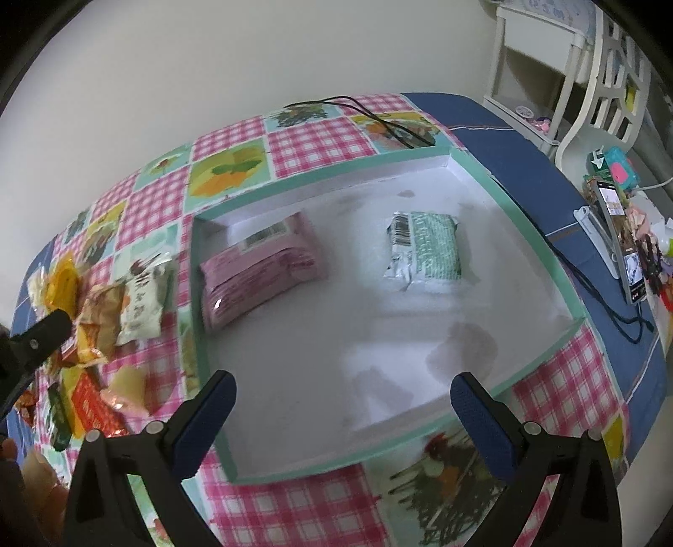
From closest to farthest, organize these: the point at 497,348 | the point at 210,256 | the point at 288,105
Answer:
the point at 497,348 → the point at 210,256 → the point at 288,105

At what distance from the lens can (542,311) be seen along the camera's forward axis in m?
0.173

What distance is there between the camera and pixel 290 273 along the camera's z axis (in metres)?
0.183

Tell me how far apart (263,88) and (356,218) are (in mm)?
327

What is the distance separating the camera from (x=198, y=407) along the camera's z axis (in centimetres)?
7.5

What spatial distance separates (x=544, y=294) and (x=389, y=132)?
270 mm

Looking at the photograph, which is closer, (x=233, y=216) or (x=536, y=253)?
(x=536, y=253)

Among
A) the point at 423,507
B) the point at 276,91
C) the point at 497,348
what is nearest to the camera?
the point at 423,507

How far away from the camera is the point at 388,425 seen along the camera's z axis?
0.497ft

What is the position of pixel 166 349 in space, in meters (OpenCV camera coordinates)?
(-0.152, 0.046, 0.185)

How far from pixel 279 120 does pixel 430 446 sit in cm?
44.5

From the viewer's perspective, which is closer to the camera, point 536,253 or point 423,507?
point 423,507

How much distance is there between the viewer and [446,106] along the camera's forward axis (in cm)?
35.1

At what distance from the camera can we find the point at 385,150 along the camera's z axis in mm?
275

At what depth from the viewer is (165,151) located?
1.087 feet

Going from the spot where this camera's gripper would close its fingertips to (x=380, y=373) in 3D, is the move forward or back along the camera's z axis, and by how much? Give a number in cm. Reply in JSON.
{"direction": "forward", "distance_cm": 3.8}

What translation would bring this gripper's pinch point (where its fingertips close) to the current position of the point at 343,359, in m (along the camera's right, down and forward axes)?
(0.001, 0.007, 0.044)

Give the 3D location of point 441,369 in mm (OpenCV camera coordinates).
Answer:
(69, 51, 164)

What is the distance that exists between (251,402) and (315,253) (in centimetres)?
11.6

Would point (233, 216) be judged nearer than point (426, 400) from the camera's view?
No

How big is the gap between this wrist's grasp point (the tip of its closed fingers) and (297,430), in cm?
6.5

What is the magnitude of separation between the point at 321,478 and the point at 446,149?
327 mm

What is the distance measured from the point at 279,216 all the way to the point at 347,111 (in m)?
0.241

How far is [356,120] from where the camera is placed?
314mm

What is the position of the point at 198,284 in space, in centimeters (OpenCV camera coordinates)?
(-11.3, -0.9, 18.3)

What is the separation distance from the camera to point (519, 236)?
0.198 metres

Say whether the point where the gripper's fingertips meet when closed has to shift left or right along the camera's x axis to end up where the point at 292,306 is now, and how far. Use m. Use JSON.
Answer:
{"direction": "left", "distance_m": 0.038}
